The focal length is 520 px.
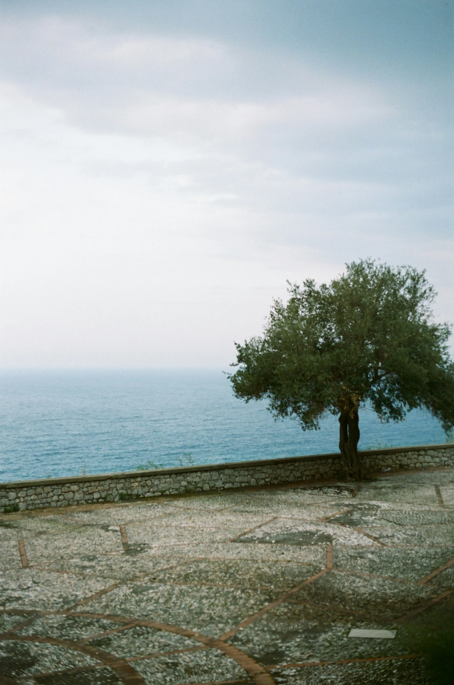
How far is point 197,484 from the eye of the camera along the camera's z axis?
741 inches

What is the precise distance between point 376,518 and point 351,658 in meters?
8.08

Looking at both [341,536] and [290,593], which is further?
[341,536]

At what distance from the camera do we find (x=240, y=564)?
11.0 metres

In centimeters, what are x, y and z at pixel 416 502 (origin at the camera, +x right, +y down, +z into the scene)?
(596, 503, 1636)

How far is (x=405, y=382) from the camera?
18.8m

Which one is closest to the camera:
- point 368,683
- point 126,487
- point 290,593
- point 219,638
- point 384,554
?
point 368,683

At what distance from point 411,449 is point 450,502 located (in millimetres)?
6023

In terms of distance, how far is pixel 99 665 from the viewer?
6828 mm

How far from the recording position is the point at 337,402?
1923 cm

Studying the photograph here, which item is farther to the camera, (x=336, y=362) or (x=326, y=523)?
(x=336, y=362)

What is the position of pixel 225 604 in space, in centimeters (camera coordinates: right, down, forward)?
(-2, 449, 889)

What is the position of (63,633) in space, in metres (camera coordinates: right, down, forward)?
(-2.47, 4.39, 7.83)

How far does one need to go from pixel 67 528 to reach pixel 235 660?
8.68m

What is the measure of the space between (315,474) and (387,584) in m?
11.2

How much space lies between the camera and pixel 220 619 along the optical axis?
8305 millimetres

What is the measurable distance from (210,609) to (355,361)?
11.5 metres

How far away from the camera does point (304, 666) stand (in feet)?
22.0

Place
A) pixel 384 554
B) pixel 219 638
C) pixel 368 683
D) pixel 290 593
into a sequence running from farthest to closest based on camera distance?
pixel 384 554
pixel 290 593
pixel 219 638
pixel 368 683

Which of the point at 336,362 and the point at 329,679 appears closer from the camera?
the point at 329,679

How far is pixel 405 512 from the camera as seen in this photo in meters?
15.0

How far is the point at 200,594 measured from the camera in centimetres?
939

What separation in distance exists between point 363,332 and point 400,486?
5750 mm
